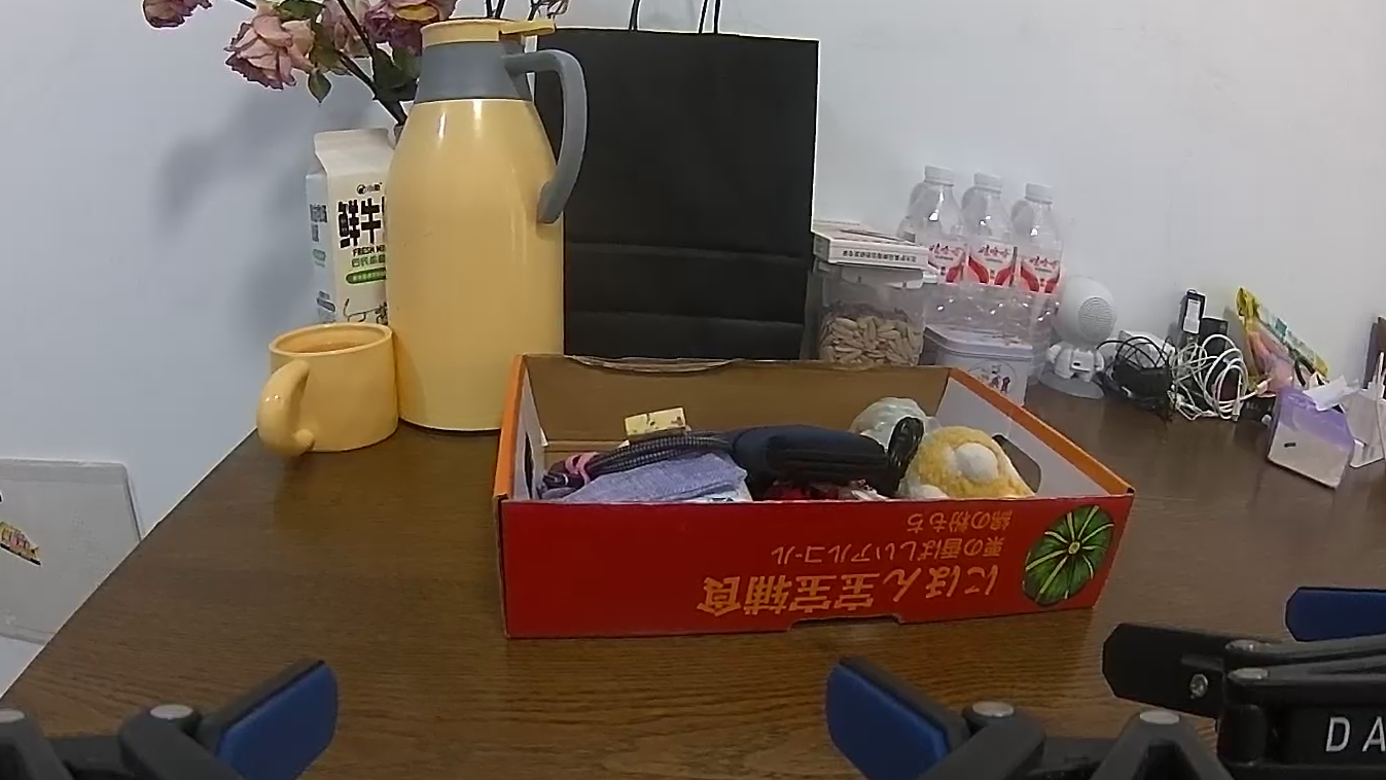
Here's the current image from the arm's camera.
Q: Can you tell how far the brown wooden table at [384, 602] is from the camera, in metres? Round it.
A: 0.37
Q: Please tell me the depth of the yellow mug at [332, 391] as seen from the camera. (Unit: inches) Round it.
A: 21
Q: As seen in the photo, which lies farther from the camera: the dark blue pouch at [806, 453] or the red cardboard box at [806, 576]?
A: dark blue pouch
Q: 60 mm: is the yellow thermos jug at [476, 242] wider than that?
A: yep
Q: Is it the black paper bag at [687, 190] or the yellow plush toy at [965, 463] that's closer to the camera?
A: yellow plush toy
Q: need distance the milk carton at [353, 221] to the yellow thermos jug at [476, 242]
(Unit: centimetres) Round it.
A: 14
